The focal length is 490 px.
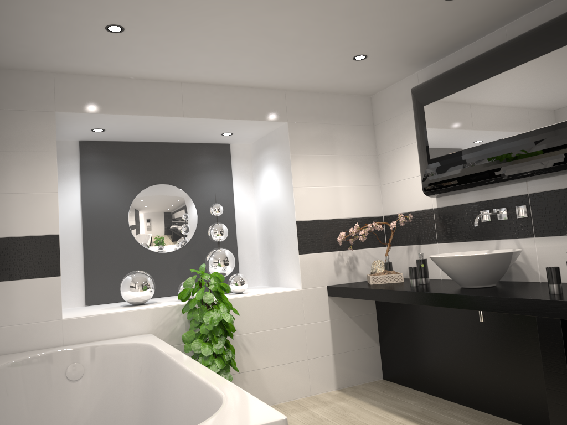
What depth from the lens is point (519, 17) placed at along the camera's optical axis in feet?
10.3

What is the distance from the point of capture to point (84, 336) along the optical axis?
3261mm

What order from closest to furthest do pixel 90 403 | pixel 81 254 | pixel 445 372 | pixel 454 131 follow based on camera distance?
pixel 90 403, pixel 454 131, pixel 445 372, pixel 81 254

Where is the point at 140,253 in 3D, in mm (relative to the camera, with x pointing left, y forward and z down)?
(1244, 4283, 496)

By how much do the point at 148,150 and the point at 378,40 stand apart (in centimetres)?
226

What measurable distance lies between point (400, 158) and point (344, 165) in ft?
1.59

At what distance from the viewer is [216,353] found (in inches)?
127

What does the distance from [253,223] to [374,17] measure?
2.43 m

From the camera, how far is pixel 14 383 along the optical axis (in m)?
2.79

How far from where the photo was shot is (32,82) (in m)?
3.33

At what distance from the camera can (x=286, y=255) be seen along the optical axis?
4.24 metres

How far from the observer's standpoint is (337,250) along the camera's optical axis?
420 cm

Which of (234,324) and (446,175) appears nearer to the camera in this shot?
(446,175)

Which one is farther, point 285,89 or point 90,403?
point 285,89

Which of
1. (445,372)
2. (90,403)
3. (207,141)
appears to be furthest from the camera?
(207,141)

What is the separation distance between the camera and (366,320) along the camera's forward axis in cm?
423

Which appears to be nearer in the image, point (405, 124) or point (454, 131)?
point (454, 131)

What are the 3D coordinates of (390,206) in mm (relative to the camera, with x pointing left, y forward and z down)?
(-949, 4370, 87)

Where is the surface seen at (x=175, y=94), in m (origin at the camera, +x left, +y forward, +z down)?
(0.82, 3.76, -0.78)

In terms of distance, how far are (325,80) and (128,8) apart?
1.84m

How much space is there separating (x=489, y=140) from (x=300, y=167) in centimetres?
158

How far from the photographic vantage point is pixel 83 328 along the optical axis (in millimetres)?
3264

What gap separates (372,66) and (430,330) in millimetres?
2061
